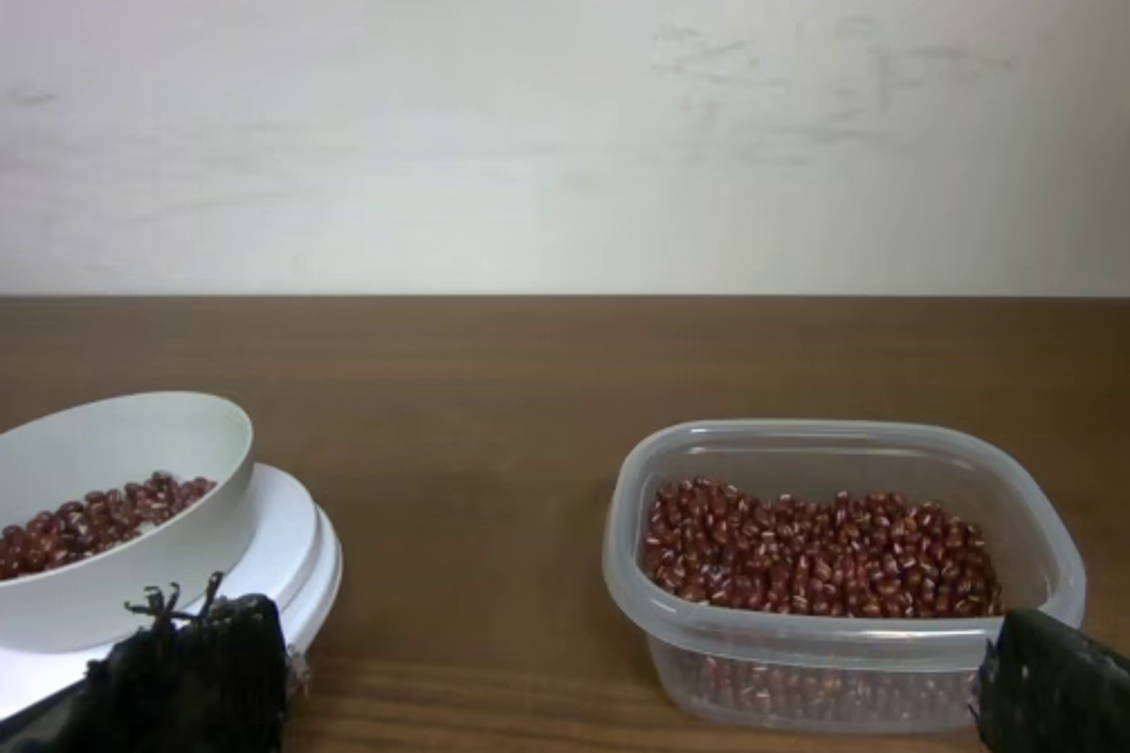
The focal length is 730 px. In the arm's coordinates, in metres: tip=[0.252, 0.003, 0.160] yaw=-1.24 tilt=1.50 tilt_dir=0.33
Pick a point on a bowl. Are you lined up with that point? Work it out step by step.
Bowl: pixel (95, 448)
Spot straight below the gripper: below the image
Error right in the image ≈ -0.251 m
Error up in the image ≈ 0.201 m
Image right, in the arm's axes = (cos(yaw), sin(yaw)) = (cos(-1.24), sin(-1.24)) = (0.325, -0.946)
Image up, in the arm's axes = (-sin(yaw), cos(yaw)) = (0.946, 0.325)
Move = error right · image right + error up · image up = -0.251 · (0.325, -0.946) + 0.201 · (0.946, 0.325) = (0.109, 0.303) m
Target = tip + move = (0.252, 0.003) + (0.109, 0.303) = (0.361, 0.306) m
Distance to move = √(0.109² + 0.303²) = 0.322 m
Lined up (within 0.02 m)? 0.322 ≥ 0.02, so no
